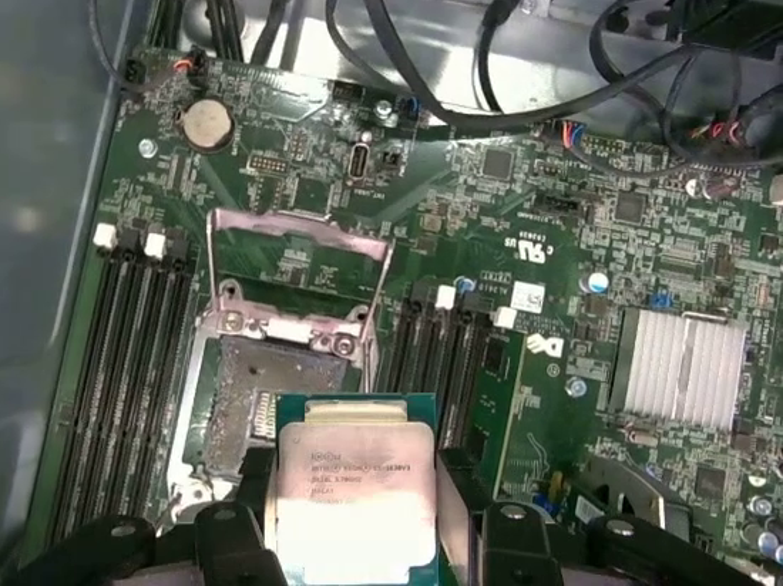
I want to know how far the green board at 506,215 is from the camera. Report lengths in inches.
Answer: Around 9.3 in
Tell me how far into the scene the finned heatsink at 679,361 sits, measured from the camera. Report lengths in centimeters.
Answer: Around 22.5 cm
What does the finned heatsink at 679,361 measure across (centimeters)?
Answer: Around 4.6 cm
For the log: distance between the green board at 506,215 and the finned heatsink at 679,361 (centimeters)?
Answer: Around 9.0 cm
